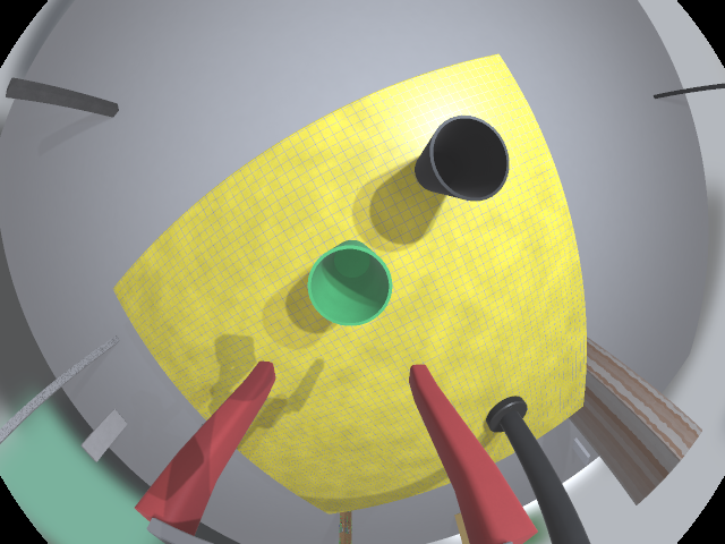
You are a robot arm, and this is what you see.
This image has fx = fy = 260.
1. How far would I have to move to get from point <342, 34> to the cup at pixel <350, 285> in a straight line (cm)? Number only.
127.7
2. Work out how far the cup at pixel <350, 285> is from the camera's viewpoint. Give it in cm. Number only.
31.2
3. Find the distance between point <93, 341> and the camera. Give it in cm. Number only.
127.5
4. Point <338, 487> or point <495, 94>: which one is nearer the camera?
point <495, 94>
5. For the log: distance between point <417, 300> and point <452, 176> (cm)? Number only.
17.4
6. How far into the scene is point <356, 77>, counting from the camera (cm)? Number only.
93.5
